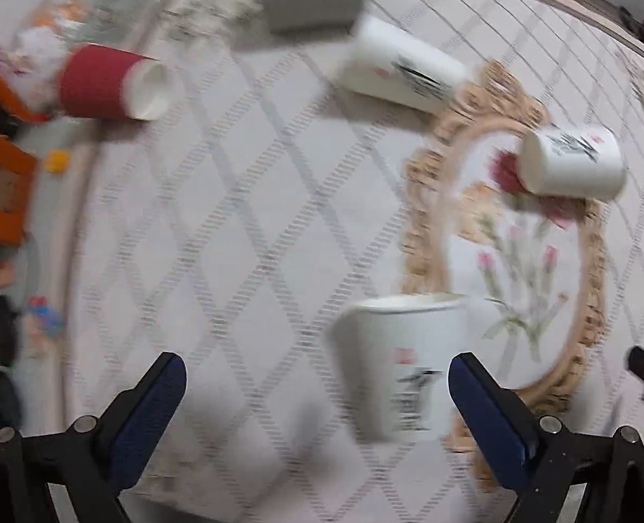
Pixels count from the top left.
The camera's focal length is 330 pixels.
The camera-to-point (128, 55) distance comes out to 0.233 m.
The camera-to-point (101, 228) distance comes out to 0.274 m.
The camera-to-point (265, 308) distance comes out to 0.254 m.
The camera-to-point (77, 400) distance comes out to 0.249 m.
